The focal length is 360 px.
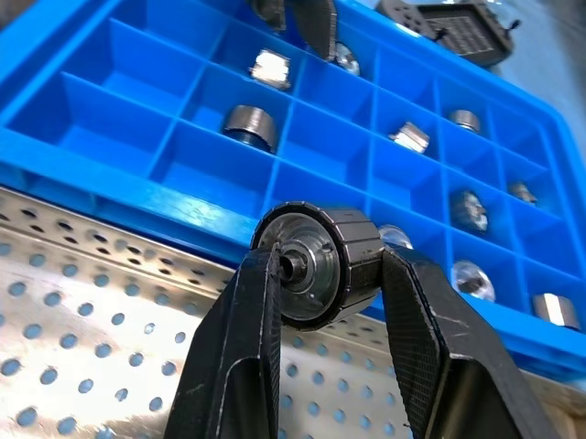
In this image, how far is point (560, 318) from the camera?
0.204 metres

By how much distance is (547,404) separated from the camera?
20.6cm

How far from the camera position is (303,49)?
23.8 cm

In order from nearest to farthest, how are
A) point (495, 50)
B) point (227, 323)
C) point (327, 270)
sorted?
1. point (227, 323)
2. point (327, 270)
3. point (495, 50)

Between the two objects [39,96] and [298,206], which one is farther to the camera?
[39,96]

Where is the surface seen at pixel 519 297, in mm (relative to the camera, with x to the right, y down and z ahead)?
(132, 43, 206)

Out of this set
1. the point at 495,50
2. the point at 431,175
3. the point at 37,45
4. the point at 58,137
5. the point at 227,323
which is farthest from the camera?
the point at 495,50

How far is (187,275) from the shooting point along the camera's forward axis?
0.160 meters

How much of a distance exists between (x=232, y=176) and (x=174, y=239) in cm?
6.2

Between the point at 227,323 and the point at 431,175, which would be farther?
the point at 431,175

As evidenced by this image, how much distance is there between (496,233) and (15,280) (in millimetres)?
267

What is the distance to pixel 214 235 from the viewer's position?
0.438 ft

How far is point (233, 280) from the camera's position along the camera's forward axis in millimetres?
80

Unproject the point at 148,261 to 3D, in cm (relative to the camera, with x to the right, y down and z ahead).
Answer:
(-6.1, 1.7, 15.5)

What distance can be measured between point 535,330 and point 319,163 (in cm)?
14.6

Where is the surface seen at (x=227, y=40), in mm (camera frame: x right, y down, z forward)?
(-40, -117, 230)

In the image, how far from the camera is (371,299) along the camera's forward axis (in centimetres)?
10.0

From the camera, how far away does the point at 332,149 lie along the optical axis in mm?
232

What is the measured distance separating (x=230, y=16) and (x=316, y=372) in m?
0.215

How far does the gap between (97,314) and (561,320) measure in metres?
0.242

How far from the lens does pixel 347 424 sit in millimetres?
173

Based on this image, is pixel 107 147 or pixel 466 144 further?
pixel 466 144

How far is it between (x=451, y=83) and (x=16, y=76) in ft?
0.932
